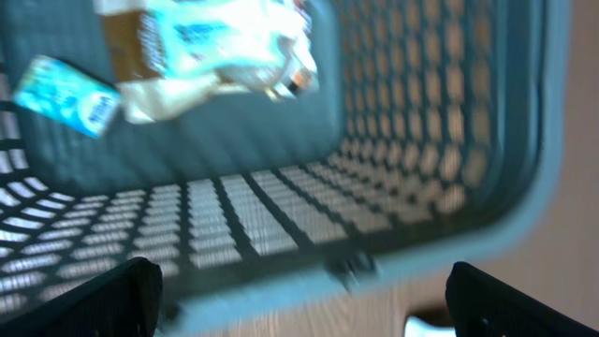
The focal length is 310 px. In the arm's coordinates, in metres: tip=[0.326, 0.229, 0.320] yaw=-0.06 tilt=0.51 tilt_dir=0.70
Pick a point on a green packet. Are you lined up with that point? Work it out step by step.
Green packet: pixel (59, 93)
Where the gripper would land: (208, 169)
Offset right in the picture ≈ -0.138 m
Offset up in the picture ≈ 0.081 m
Picture right, in the arm's axes = (cos(yaw), sin(yaw)) = (cos(-0.06), sin(-0.06)) = (0.998, -0.060)
Picture up, in the arm's axes = (-sin(yaw), cos(yaw)) = (0.060, 0.998)
Move = offset right * picture right + offset up * picture up = -0.138 * (0.998, -0.060) + 0.081 * (0.060, 0.998) = (-0.133, 0.089) m
New position = tip + move = (0.326, 0.229) + (-0.133, 0.089) = (0.193, 0.318) m
Length of the move = sqrt((-0.133)^2 + 0.089^2) = 0.160 m
Lined up (within 0.02 m)? 0.160 >= 0.02, so no
